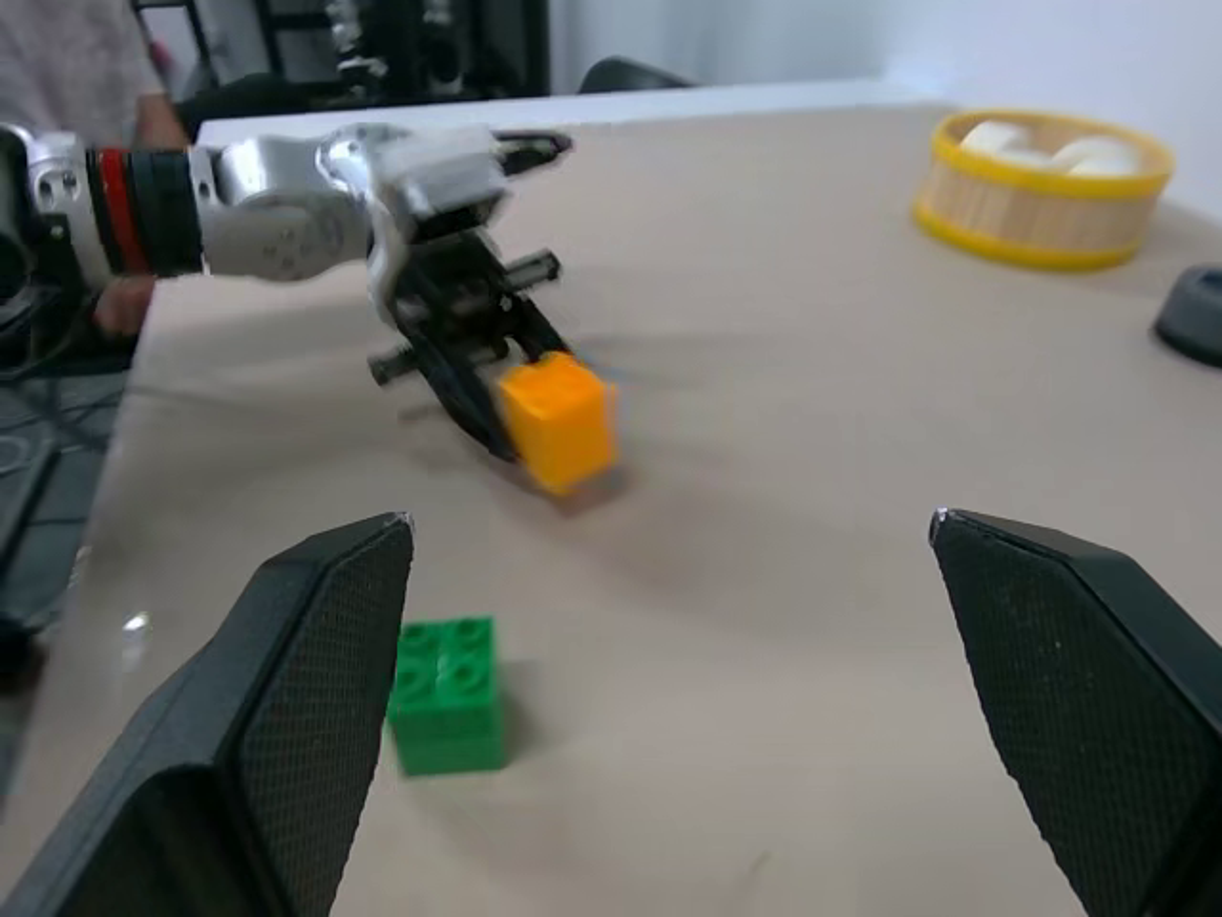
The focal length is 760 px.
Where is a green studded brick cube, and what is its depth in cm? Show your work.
Location: (443, 715)
Endpoints: (437, 623), (449, 772)
Size in pixels = √((449 - 437)² + (772 - 623)²) = 149 px
Real size ≈ 4.5 cm
Depth = focal length × real size / size in pixels = 760 × 4.5 / 149 = 23.0 cm
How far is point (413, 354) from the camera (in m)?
0.344
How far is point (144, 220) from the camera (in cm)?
33.3
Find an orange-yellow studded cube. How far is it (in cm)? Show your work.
Location: (558, 405)
Endpoints: (540, 359), (589, 478)
Size in pixels = √((589 - 540)² + (478 - 359)²) = 129 px
Real size ≈ 5.3 cm
Depth = focal length × real size / size in pixels = 760 × 5.3 / 129 = 31.2 cm
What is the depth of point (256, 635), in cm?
6.5
